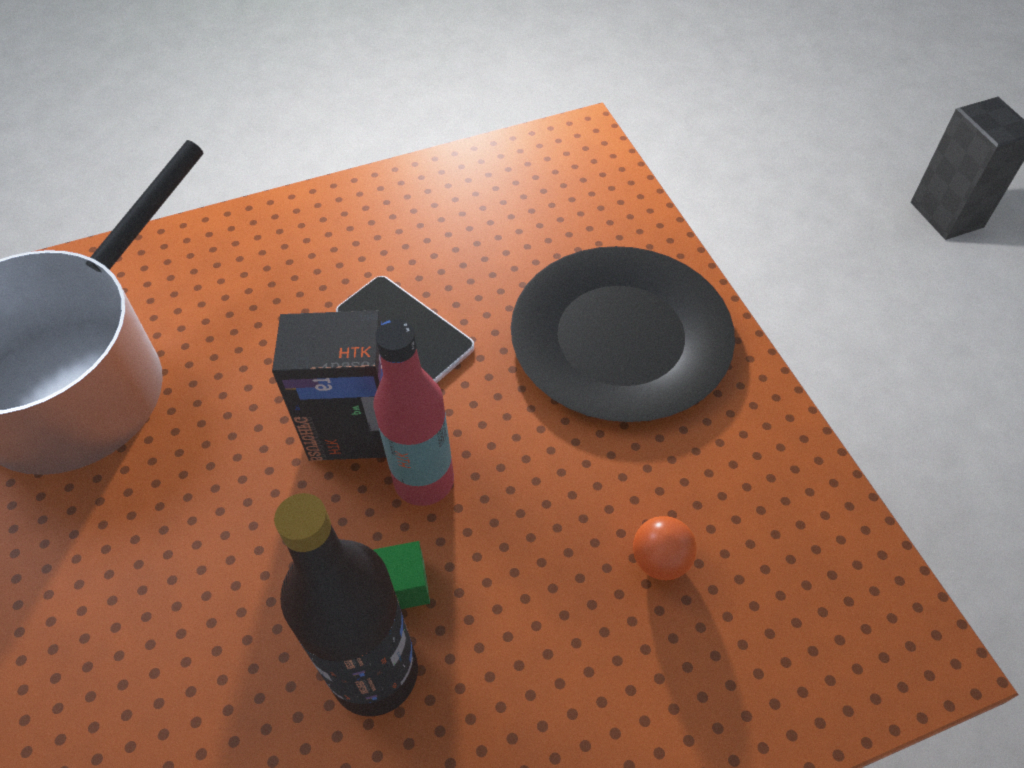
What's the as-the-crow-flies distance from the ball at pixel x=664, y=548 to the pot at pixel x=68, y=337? ~2.3 feet
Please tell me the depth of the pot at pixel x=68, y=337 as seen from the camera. ~3.2 feet
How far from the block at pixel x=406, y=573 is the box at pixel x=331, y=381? ~0.6 feet
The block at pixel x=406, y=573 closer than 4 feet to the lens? yes
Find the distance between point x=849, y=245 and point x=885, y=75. ~2.1 feet
